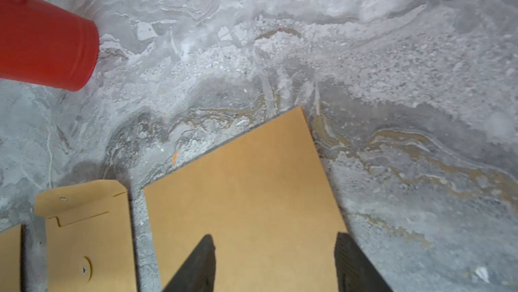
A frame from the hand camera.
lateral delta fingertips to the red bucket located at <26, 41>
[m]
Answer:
It's 0.257 m left.
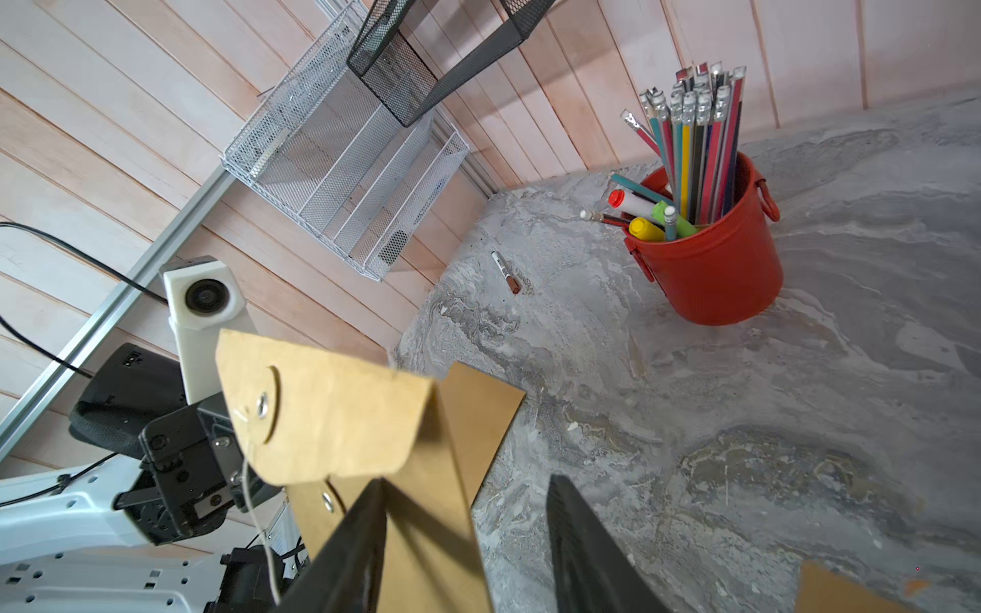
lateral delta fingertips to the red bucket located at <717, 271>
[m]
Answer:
It's 0.198 m right.
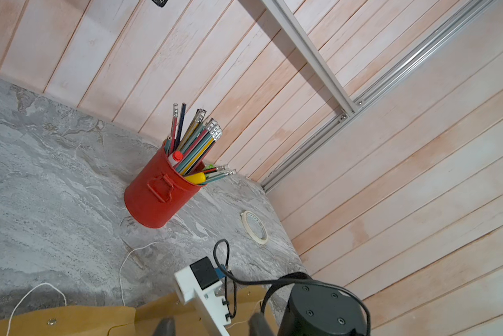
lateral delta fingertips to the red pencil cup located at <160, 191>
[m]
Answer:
It's 0.080 m left.
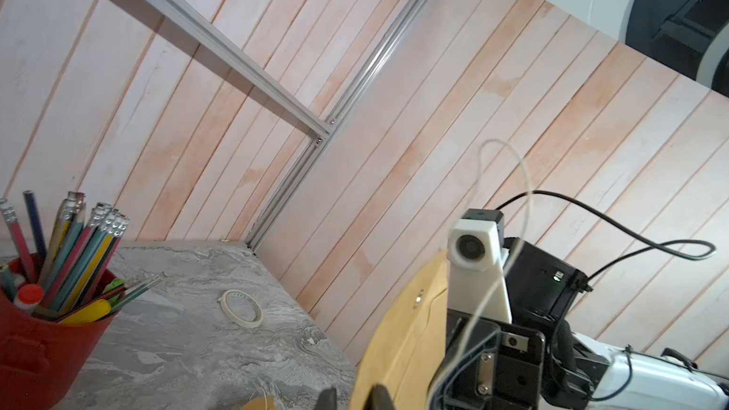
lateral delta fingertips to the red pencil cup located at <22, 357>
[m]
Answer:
It's 0.278 m left.
